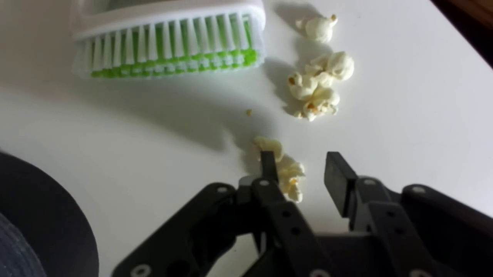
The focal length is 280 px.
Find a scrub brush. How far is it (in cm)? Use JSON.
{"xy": [144, 39], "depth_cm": 14.2}
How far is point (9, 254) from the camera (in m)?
0.139
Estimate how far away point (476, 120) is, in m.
0.190
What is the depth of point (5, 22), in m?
0.170
